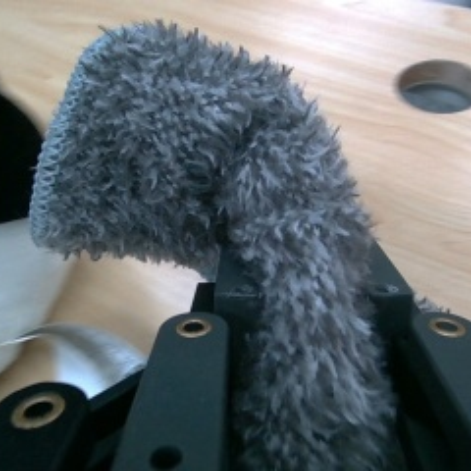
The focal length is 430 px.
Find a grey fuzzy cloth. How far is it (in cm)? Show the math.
Pixel: (193, 161)
Edges: (78, 65), (393, 410)
Span in the image = sqrt((393 - 78)**2 + (410 - 65)**2) = 467 px
True span ~ 9.4 cm
Distance = focal length * true span / span in the image = 430 * 9.4 / 467 = 8.7 cm
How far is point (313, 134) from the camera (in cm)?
8.9
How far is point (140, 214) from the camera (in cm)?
9.5
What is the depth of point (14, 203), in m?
0.149
